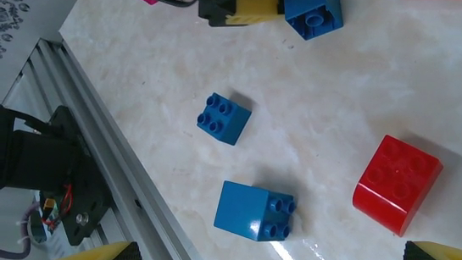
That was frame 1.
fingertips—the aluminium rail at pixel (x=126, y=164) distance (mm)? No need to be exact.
roughly 310 millimetres

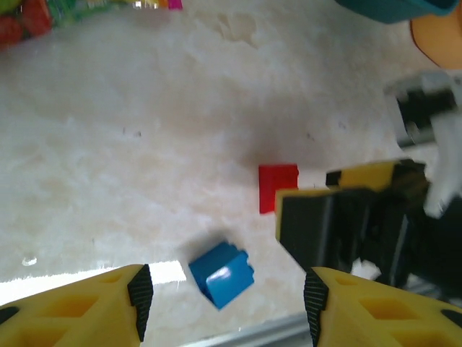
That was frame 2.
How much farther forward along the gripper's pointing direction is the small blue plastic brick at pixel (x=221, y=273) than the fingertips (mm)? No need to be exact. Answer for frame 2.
roughly 95 millimetres

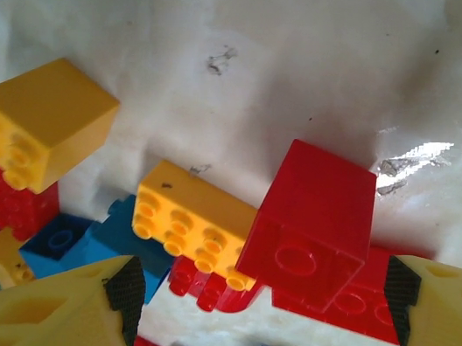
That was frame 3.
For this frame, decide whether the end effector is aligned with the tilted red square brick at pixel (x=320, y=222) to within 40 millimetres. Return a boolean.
true

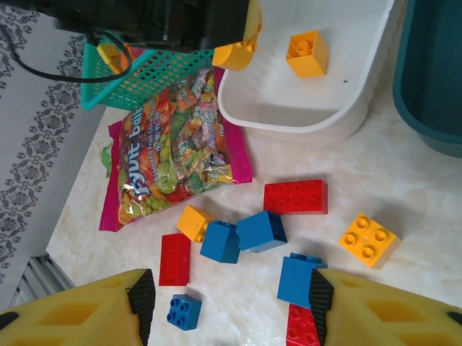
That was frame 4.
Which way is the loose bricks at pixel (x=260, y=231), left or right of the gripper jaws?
right

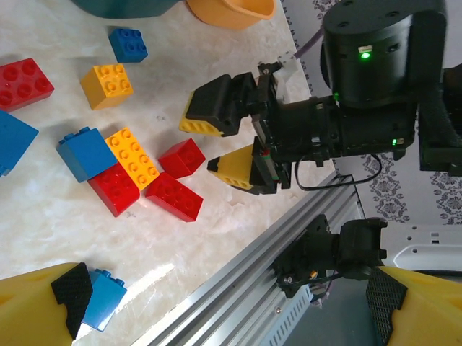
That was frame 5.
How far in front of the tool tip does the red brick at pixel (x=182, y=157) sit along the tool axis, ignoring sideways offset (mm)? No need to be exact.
roughly 226 millimetres

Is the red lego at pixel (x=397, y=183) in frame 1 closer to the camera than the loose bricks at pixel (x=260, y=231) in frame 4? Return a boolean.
true

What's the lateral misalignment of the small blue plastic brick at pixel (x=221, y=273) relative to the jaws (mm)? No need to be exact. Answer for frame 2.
5 millimetres left

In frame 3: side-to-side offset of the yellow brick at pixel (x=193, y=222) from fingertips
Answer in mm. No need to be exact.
30 millimetres left

